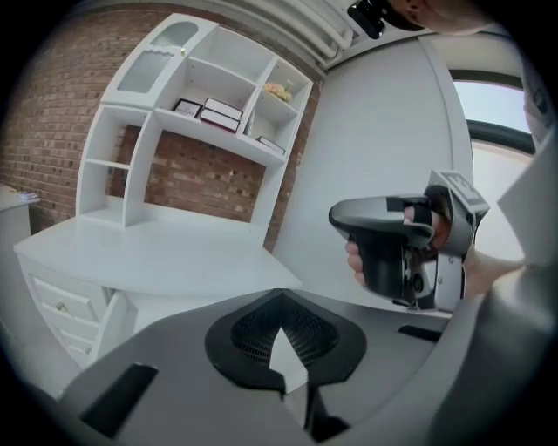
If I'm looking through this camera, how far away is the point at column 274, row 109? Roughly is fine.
About 67 cm.
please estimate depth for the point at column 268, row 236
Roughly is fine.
About 117 cm.
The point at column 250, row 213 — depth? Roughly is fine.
About 102 cm.
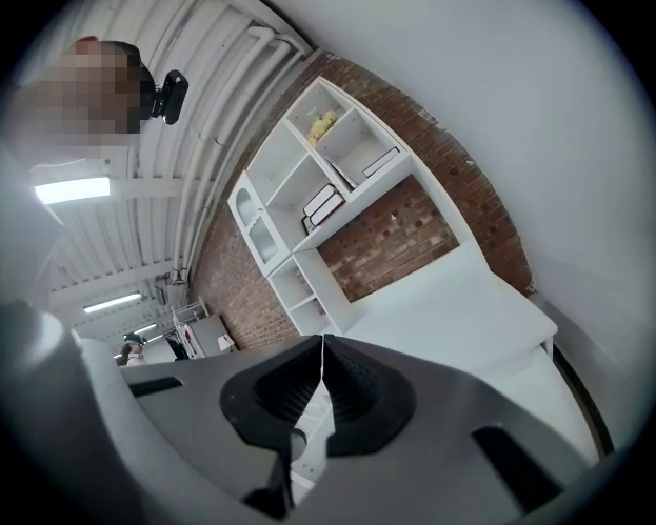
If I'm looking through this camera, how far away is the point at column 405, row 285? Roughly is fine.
About 80 cm.
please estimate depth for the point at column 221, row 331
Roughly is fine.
About 217 cm.
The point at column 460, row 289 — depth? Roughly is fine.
About 50 cm.
